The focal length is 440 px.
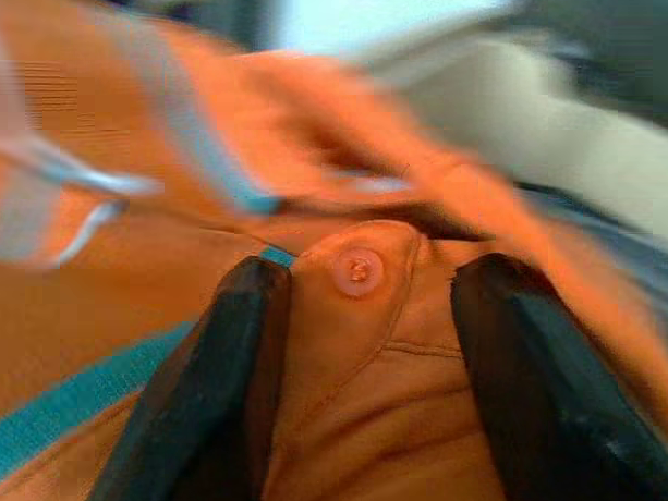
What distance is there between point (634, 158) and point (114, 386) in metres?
0.283

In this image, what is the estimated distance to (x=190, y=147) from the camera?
0.109 metres

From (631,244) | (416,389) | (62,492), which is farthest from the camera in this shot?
(631,244)

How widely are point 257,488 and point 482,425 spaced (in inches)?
1.61

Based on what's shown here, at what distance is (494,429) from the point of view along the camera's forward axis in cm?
7.6

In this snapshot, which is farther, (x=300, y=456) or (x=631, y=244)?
(x=631, y=244)

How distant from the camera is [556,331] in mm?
66

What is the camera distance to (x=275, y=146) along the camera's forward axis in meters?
0.110

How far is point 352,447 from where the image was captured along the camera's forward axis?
8.0 centimetres

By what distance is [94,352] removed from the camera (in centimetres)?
7.9

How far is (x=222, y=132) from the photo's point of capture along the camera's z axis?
11.0 centimetres

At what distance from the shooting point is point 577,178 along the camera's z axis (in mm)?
274

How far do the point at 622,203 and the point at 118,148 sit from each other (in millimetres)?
280

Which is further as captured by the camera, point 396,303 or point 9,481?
point 396,303

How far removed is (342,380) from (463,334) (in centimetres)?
2.6

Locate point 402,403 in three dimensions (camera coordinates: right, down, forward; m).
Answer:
(0.013, 0.030, 0.086)

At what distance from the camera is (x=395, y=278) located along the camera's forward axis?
3.84 inches

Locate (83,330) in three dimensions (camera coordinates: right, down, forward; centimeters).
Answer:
(-4.6, 1.5, 8.1)

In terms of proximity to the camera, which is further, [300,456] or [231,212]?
[231,212]

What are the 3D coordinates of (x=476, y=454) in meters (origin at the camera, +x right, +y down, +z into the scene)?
(0.025, 0.036, 0.078)

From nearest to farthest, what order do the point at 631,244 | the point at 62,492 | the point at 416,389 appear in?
the point at 62,492, the point at 416,389, the point at 631,244

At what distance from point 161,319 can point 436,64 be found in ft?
0.653

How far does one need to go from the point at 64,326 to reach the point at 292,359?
0.042 m
